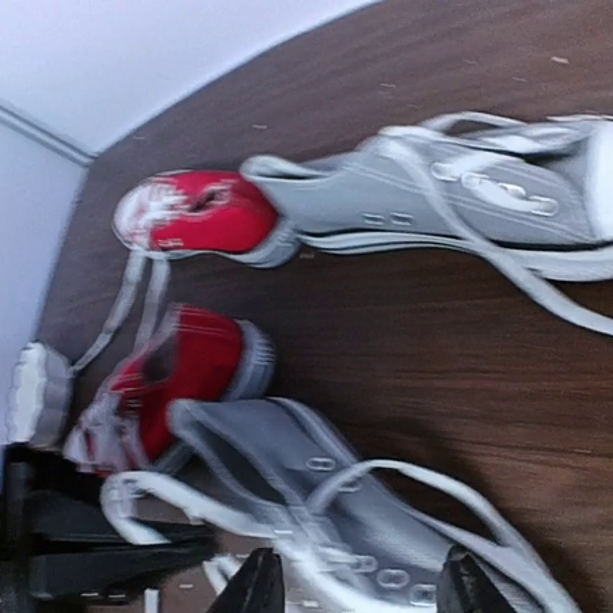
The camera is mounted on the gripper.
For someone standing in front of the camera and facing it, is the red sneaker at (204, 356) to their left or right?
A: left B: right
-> B
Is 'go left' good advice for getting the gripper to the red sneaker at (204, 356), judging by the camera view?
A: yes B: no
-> A
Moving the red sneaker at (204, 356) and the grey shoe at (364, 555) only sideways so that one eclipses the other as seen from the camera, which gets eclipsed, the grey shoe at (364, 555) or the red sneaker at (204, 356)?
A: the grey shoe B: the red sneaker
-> B
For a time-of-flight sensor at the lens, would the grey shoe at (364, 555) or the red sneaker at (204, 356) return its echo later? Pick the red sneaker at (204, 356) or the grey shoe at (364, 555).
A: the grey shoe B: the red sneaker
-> B
